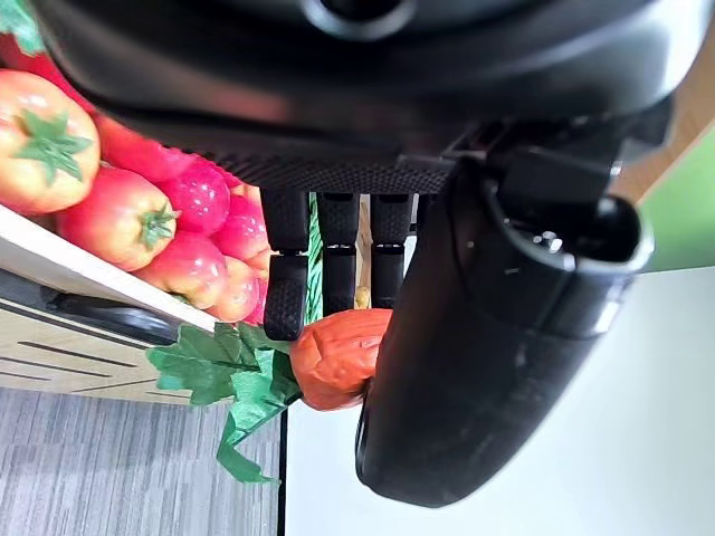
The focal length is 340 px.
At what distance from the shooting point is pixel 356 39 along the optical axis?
0.134 ft

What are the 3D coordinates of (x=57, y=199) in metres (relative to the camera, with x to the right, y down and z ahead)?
(-0.175, -0.044, 0.187)

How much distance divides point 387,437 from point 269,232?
9.7cm

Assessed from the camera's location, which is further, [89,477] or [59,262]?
[89,477]

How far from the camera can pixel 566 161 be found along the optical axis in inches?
1.95

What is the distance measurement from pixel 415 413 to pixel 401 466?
1.8cm

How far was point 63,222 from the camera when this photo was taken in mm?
206

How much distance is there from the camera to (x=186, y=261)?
28.5 cm

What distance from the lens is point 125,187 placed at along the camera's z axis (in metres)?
0.229

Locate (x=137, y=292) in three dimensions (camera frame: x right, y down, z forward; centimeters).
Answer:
(-16.8, 1.0, 24.2)

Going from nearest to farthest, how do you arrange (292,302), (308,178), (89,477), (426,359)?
(426,359) → (308,178) → (292,302) → (89,477)

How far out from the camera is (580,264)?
0.047 m

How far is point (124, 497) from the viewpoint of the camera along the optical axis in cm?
91.4

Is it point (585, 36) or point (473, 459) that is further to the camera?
point (473, 459)

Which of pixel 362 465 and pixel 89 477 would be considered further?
pixel 89 477

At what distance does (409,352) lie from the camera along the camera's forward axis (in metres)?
0.065

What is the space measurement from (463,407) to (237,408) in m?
0.112

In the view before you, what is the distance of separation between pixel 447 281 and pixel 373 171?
3.9cm

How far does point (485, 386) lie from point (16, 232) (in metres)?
0.231

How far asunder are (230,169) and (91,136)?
0.616 feet

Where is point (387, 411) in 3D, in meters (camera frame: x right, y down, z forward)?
(0.003, 0.029, 0.074)

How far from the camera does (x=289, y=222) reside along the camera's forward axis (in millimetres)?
138

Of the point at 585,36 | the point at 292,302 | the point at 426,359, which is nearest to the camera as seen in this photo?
the point at 585,36
